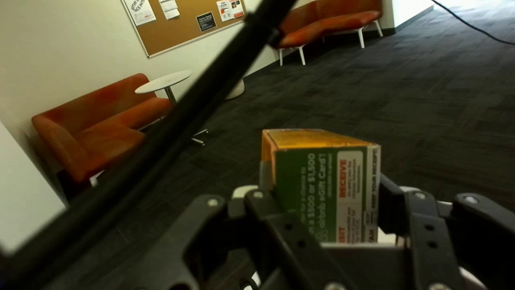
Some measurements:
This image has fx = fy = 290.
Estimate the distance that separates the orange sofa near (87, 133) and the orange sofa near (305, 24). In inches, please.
around 160.8 in

